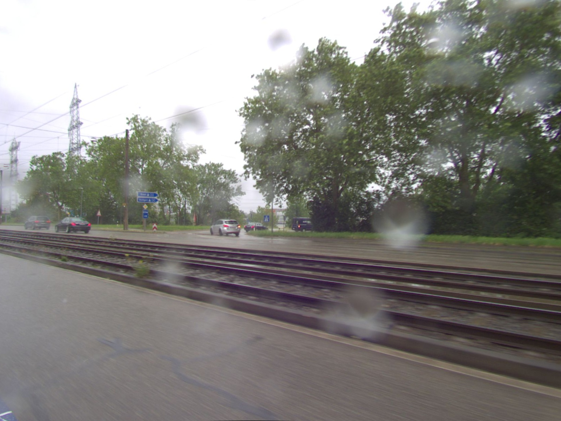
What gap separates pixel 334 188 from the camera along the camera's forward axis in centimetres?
3361

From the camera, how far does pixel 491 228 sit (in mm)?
25088

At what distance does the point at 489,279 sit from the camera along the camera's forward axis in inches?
325

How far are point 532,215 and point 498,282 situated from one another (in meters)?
19.9

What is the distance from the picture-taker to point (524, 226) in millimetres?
24157

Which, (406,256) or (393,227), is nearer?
(406,256)

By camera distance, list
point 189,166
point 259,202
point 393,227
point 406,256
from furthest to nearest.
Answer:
1. point 189,166
2. point 259,202
3. point 393,227
4. point 406,256

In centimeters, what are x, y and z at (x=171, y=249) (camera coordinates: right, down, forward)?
(-491, 170, 1551)

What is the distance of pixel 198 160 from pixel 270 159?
987 inches

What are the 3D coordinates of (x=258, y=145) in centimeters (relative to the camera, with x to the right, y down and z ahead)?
(-210, -594, 3288)

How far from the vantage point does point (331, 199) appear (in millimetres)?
37416

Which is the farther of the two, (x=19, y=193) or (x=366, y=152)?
(x=19, y=193)

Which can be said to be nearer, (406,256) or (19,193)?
(406,256)

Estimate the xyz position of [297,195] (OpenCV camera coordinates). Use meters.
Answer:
(1.60, -1.45, 34.52)

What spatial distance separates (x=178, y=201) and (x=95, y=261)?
40.4m

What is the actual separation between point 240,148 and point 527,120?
2158 cm

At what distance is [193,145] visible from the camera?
156 feet

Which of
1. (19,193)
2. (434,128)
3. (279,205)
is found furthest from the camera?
(19,193)

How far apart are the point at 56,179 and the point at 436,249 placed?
61.3m

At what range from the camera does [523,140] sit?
20.2 metres

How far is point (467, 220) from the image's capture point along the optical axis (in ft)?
85.7

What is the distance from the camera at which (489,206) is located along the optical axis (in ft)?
84.7

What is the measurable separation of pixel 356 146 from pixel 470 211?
9.44 m
